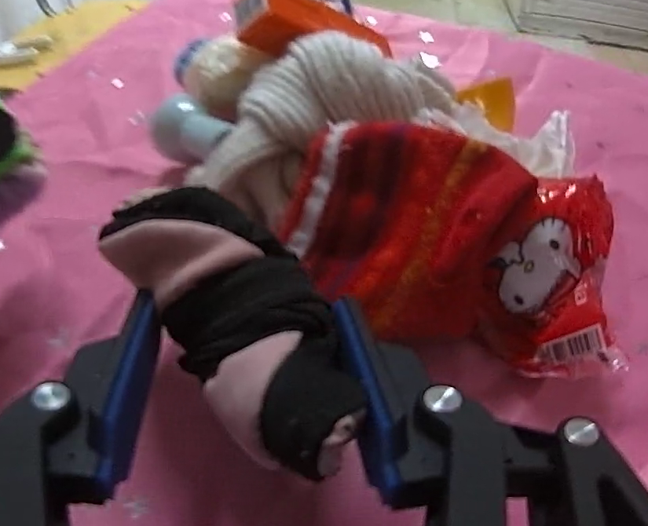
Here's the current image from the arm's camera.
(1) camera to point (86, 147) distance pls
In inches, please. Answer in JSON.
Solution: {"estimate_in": 9.3}
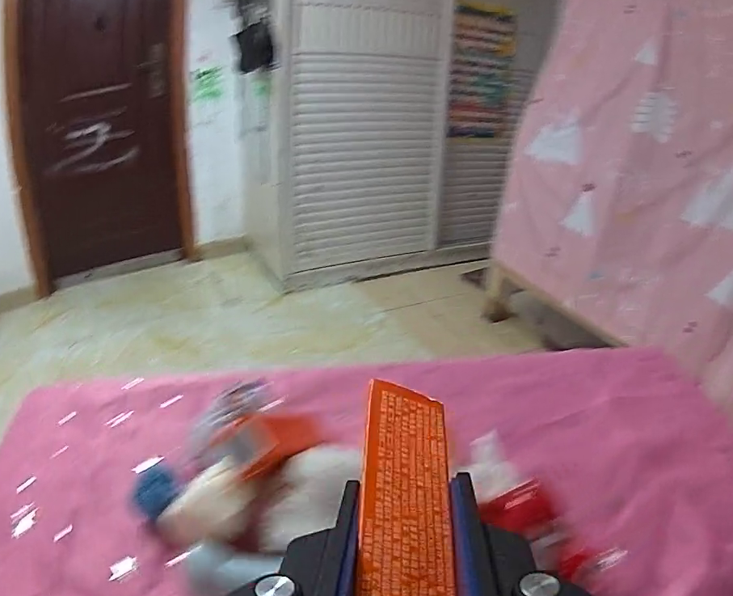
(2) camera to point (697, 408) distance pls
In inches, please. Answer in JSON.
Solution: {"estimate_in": 13.5}
